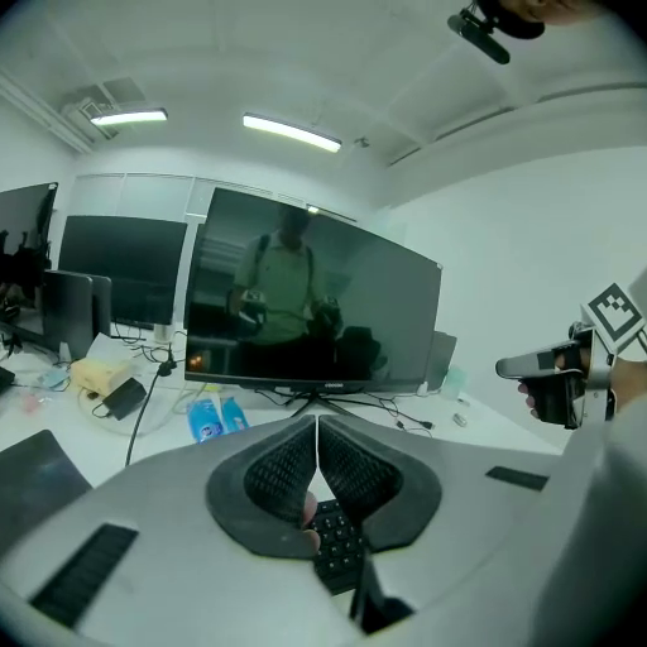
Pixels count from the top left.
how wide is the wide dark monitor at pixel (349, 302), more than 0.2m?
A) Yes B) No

A

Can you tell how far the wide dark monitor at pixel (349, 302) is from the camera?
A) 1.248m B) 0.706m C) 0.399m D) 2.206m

C

